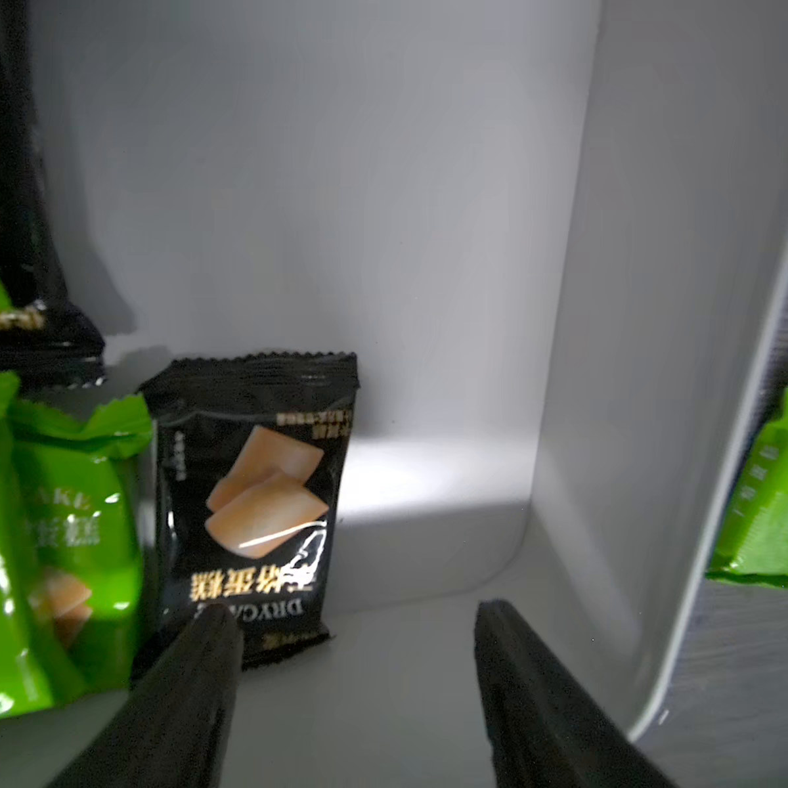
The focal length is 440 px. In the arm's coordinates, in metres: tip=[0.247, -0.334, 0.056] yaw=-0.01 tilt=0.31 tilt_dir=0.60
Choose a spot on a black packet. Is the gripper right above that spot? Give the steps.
Black packet: pixel (253, 505)
Going straight down, the gripper lands at: (323, 572)
Error right in the picture ≈ -0.016 m
Error up in the picture ≈ 0.021 m
Picture right, in the arm's axes = (cos(yaw), sin(yaw)) = (cos(-0.01), sin(-0.01)) = (1.000, -0.010)
Picture up, in the arm's axes = (-sin(yaw), cos(yaw)) = (0.010, 1.000)
Move = error right * picture right + error up * picture up = -0.016 * (1.000, -0.010) + 0.021 * (0.010, 1.000) = (-0.016, 0.021) m
New position = tip + move = (0.247, -0.334) + (-0.016, 0.021) = (0.231, -0.313) m
Length of the move = sqrt((-0.016)^2 + 0.021^2) = 0.026 m
Lined up (within 0.02 m)? 0.026 >= 0.02, so no
